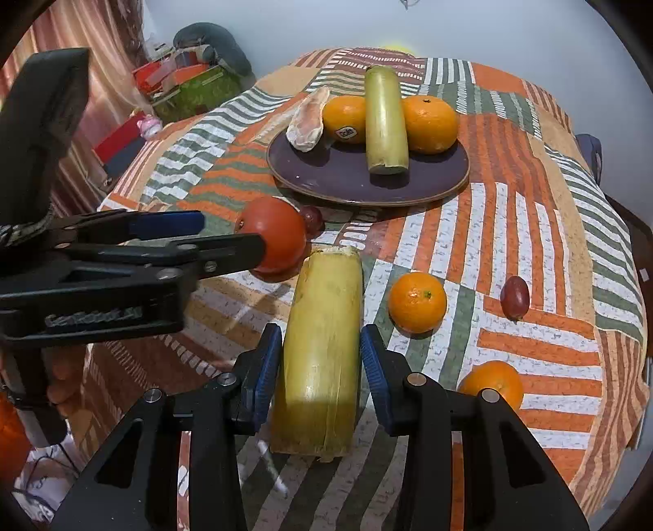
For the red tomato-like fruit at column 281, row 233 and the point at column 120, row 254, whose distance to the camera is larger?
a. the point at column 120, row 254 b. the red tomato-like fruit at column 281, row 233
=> b
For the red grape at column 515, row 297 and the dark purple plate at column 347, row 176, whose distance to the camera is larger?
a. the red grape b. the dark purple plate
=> b
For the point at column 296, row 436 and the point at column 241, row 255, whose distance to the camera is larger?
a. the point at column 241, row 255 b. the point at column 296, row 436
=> a
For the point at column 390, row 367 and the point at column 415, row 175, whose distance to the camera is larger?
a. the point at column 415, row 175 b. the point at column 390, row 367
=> a
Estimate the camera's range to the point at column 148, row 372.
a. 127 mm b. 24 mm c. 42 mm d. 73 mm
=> a
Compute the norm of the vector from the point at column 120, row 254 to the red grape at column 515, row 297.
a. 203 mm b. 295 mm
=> a
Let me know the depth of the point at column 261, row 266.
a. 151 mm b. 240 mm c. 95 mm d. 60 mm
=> a
